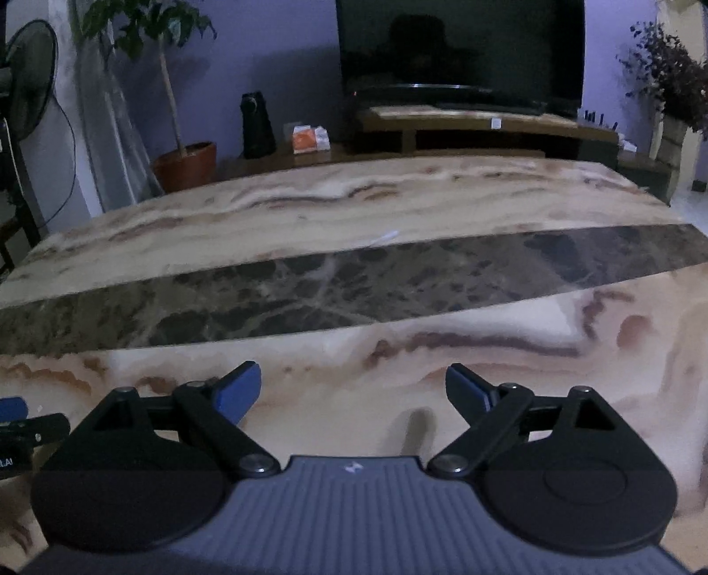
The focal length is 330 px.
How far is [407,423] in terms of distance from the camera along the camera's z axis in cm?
16.5

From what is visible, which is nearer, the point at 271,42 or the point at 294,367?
the point at 294,367

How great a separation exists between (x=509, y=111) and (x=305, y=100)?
837mm

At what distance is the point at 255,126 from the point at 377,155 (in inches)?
18.30

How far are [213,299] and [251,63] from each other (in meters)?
1.319

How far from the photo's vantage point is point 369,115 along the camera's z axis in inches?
37.37

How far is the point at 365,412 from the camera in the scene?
0.172 meters

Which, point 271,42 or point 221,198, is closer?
point 221,198

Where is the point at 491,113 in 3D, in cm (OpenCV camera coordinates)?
(48.4, -62.2, 98.1)

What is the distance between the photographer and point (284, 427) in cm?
16.7

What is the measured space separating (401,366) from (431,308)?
0.058 metres

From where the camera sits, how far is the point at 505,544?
34 mm

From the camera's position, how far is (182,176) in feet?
3.036

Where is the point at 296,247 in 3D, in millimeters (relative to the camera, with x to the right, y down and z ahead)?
(-58, -41, 319)

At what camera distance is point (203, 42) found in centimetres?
101.1

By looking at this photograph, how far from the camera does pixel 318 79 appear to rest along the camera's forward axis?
46.86 inches

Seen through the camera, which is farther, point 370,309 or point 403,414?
point 370,309

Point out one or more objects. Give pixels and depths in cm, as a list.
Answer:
- television (460, 49): 92.8 cm
